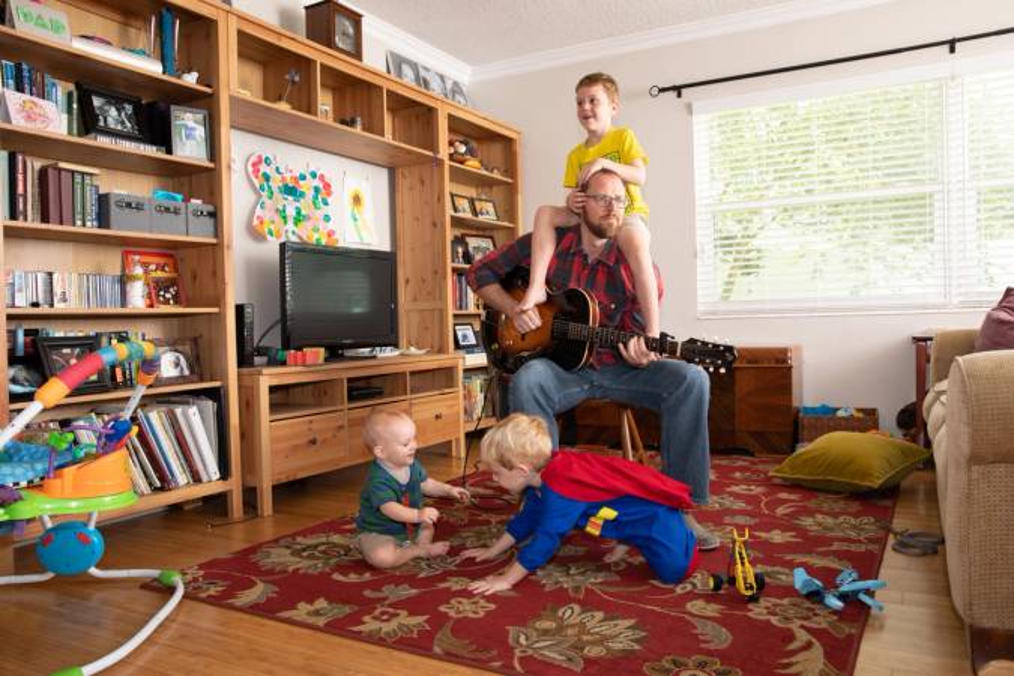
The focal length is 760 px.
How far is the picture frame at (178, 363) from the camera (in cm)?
285.0
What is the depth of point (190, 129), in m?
2.80
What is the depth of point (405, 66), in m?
4.51
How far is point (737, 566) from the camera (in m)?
1.83
